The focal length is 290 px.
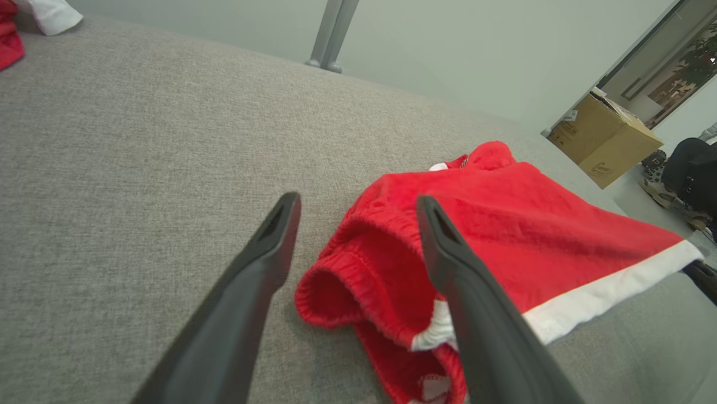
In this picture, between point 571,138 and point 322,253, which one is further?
point 571,138

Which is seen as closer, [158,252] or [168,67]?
[158,252]

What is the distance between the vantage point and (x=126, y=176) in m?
0.163

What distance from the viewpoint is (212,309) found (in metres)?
0.066

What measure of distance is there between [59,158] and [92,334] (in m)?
0.107

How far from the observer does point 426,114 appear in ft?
1.407

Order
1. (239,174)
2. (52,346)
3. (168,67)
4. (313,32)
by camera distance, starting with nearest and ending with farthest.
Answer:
(52,346) < (239,174) < (168,67) < (313,32)

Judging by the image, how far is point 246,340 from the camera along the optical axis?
0.221ft

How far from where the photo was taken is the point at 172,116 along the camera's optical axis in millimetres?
210

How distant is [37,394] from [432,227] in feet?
0.508

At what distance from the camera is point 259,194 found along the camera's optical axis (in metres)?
0.196

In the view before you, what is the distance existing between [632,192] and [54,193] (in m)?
2.586

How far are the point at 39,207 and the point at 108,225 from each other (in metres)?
0.033

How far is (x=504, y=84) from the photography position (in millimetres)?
1021

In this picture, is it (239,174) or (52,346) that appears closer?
(52,346)

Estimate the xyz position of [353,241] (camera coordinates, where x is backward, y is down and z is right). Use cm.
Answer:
(-16.0, 2.2, -0.3)

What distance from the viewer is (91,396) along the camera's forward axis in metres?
0.099

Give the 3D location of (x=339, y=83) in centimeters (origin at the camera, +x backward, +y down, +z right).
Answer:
(-38.4, -15.5, -2.4)

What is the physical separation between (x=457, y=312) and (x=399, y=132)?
295 millimetres

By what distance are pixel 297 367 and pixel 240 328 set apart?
0.088 metres

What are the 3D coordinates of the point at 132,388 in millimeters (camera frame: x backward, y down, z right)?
(-106, 74, -90)

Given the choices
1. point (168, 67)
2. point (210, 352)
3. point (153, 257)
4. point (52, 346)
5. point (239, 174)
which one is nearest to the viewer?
point (210, 352)

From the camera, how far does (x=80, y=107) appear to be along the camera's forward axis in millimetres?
181
